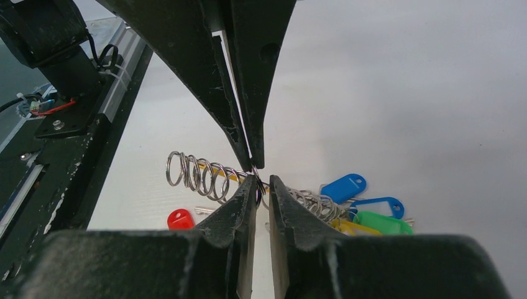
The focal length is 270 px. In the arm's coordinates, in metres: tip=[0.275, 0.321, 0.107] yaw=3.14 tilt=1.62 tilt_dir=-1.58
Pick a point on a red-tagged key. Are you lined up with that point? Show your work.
Red-tagged key: pixel (180, 221)
Where the gripper would land if it went straight down: (262, 180)
Gap right in the picture ≈ -0.093 m
Gap up in the picture ≈ 0.032 m (measured parallel to the ground, though from here the point appears below the landing spot)
Picture right, in the arm's axes = (cos(yaw), sin(yaw)) = (cos(3.14), sin(3.14)) = (-1.000, 0.002)
Picture up, in the arm's axes = (-sin(yaw), cos(yaw)) = (-0.002, -1.000)
Move = gap right × picture right + gap up × picture up = -0.093 × (-1.000, 0.002) + 0.032 × (-0.002, -1.000) = (0.093, -0.032) m
Target = tip + move = (0.275, 0.321) + (0.093, -0.032) = (0.368, 0.289) m
Length of the move = √(0.093² + (-0.032)²) = 0.098 m
Lined up (within 0.02 m)? 0.098 ≥ 0.02, so no
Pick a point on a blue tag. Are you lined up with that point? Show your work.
Blue tag: pixel (348, 186)
Where the gripper would land if it went straight down: (262, 180)
Gap right in the picture ≈ 0.069 m
Gap up in the picture ≈ 0.057 m (measured parallel to the ground, though from here the point appears below the landing spot)
Picture right, in the arm's axes = (cos(yaw), sin(yaw)) = (cos(3.14), sin(3.14)) = (-1.000, 0.002)
Picture up, in the arm's axes = (-sin(yaw), cos(yaw)) = (-0.002, -1.000)
Move = gap right × picture right + gap up × picture up = 0.069 × (-1.000, 0.002) + 0.057 × (-0.002, -1.000) = (-0.069, -0.057) m
Target = tip + move = (0.275, 0.321) + (-0.069, -0.057) = (0.206, 0.264) m
Length of the move = √((-0.069)² + (-0.057)²) = 0.089 m
Lined up (within 0.02 m)? 0.089 ≥ 0.02, so no
